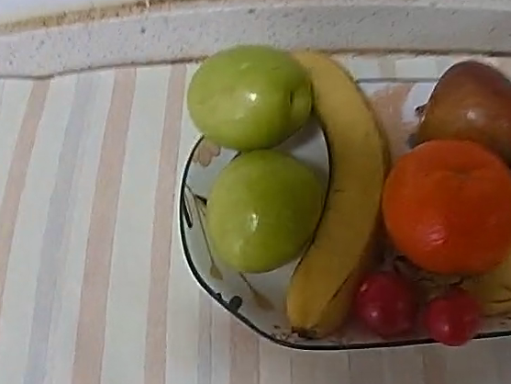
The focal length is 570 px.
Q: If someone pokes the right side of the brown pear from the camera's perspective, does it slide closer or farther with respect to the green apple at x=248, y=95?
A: closer
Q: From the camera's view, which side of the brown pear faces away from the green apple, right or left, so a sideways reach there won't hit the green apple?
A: right
